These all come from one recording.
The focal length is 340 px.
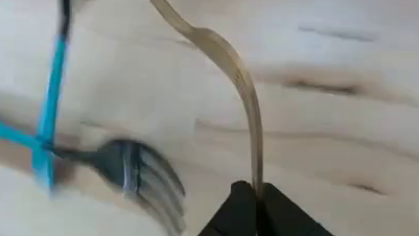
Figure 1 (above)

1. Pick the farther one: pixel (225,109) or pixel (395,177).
pixel (225,109)
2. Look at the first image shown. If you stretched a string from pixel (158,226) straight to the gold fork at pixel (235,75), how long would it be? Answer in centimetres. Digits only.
8.4
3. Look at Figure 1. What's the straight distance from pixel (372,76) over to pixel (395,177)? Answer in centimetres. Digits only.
4.0
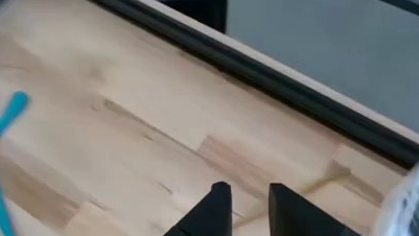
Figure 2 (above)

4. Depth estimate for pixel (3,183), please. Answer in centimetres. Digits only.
31.7
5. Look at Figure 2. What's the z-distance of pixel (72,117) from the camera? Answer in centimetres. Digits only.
35.1
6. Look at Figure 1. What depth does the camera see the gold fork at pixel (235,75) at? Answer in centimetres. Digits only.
14.5
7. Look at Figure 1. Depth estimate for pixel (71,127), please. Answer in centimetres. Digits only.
18.1
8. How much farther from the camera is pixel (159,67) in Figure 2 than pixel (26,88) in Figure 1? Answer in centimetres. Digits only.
19.1
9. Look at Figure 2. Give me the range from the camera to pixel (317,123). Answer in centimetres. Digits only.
34.5
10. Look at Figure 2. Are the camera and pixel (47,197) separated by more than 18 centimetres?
Yes
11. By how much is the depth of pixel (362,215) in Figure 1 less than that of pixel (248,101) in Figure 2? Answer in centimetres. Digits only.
22.7
